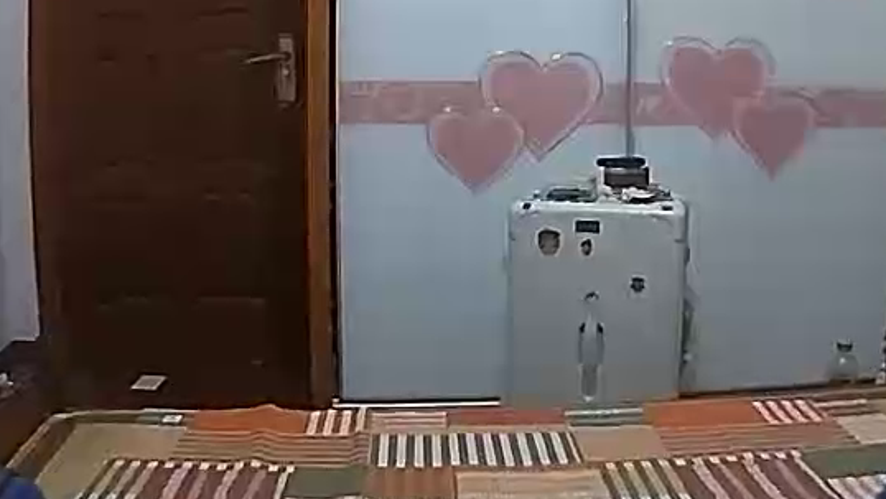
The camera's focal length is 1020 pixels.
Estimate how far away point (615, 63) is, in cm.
237.0
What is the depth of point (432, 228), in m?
2.384
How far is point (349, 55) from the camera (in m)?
2.337
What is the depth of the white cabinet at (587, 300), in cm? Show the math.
True size ≈ 35.8 cm
Edge pixels: (508, 298), (684, 303)
Size in pixels = sqrt((684 - 508)^2 + (303 - 298)^2) = 176 px
Distance = focal length * true size / size in pixels = 1020 * 35.8 / 176 = 207.5 cm
